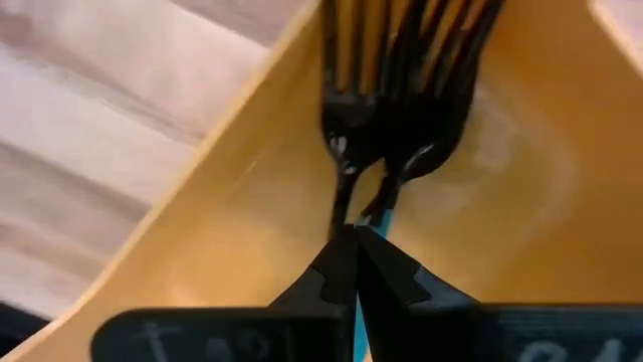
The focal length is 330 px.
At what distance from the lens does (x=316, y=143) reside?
0.465 ft

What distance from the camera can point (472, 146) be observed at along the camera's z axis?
5.36 inches

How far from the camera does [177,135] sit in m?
0.145

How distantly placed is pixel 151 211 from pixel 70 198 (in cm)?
4.4

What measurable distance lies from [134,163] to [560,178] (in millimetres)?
190

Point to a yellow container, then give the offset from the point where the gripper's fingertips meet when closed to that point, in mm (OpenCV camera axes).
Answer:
(251, 210), offset (-46, -5, 44)

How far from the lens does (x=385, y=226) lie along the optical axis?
145 mm

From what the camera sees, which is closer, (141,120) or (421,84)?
(421,84)

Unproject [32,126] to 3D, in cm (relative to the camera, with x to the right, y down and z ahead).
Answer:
(-13.6, -2.6, 14.9)

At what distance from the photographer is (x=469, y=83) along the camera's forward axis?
11.9cm

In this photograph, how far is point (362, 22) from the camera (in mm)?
118

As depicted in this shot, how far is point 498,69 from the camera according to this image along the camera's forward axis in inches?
4.95

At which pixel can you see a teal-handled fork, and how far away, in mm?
(383, 205), 140 mm

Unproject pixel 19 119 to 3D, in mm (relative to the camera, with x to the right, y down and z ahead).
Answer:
(-142, -29, 148)

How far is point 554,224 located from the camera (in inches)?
5.63

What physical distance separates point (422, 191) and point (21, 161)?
191 millimetres

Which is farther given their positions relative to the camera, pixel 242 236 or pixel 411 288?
pixel 242 236

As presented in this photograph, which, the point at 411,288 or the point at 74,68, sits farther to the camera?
the point at 74,68

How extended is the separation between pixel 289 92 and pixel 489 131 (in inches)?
3.31
